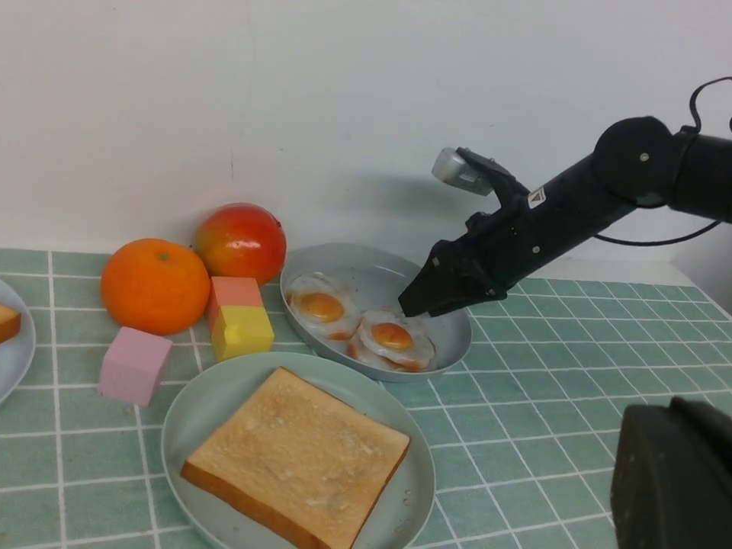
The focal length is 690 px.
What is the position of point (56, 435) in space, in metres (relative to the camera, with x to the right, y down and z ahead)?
(-0.199, 0.103, 0.455)

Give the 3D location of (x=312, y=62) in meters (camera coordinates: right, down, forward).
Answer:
(-0.044, -0.175, 0.575)

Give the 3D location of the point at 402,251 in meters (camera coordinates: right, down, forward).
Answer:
(0.039, -0.025, 0.744)

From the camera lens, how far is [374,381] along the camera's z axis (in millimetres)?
551

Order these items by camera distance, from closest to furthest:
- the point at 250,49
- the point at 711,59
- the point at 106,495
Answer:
the point at 106,495, the point at 250,49, the point at 711,59

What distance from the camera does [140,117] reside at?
21.79 inches

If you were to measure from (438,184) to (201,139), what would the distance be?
9.56 inches

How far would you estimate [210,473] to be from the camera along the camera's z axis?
430mm

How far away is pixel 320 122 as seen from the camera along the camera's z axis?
612 millimetres

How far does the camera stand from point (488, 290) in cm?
55.2

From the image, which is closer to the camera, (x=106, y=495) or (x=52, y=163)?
(x=106, y=495)

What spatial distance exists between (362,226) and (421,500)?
30.3 centimetres

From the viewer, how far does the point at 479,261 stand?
55.2cm

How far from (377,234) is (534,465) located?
27.9cm

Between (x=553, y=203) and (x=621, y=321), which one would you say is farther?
(x=621, y=321)

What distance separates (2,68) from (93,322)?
7.51 inches

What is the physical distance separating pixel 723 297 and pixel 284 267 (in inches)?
30.71

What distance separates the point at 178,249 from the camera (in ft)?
1.820

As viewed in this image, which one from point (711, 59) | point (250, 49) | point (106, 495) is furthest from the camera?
point (711, 59)

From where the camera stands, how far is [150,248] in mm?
538

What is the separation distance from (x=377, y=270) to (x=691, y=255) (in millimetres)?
536

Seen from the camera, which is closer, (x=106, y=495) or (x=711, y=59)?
(x=106, y=495)

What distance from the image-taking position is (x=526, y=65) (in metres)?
0.653
